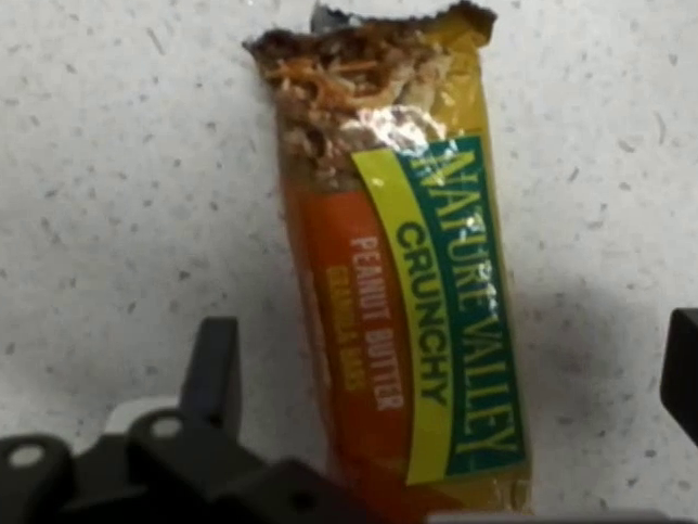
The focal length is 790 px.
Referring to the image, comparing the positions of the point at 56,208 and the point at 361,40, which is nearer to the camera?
the point at 361,40

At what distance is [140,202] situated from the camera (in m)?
0.181

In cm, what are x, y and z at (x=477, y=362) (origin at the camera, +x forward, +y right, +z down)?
(15.6, 2.5, 2.0)

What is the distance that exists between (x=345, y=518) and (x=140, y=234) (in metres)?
0.112

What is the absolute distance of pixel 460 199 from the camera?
15.2 cm

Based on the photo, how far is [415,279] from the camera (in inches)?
6.04

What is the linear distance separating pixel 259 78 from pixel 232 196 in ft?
0.089

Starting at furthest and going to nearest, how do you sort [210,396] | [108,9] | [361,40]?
[108,9], [361,40], [210,396]

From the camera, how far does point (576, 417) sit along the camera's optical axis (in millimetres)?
181

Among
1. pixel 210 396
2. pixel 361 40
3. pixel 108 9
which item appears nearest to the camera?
pixel 210 396

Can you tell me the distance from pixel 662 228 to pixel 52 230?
13.8cm

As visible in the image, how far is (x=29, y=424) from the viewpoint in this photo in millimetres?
190

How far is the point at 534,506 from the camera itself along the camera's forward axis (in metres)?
0.185

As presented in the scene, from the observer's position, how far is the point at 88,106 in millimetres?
179

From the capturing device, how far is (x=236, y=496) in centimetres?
9.2

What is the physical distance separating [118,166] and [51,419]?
0.210 ft

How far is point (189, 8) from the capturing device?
174 millimetres

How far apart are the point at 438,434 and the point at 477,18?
82mm

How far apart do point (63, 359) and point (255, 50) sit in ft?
0.285

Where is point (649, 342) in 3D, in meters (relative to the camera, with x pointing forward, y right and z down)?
(0.178, 0.066, 0.018)

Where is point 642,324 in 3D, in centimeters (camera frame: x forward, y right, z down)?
(17.7, 6.4, 1.4)

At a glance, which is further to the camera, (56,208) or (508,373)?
(56,208)
